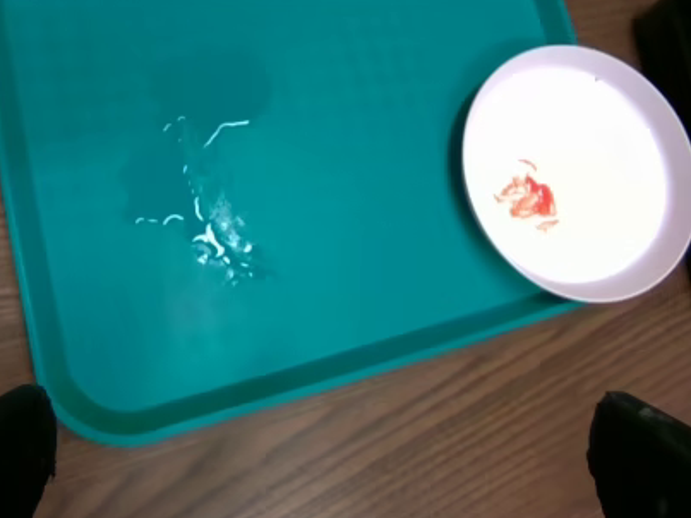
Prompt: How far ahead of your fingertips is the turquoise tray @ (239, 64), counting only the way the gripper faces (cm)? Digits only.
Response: 29.5

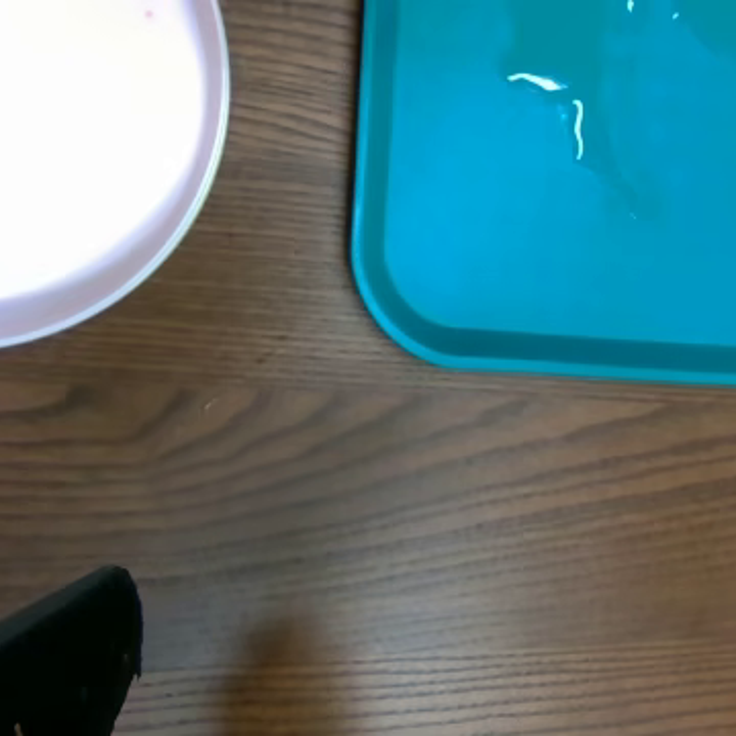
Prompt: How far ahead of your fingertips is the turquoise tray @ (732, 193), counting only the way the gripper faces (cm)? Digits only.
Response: 23.3

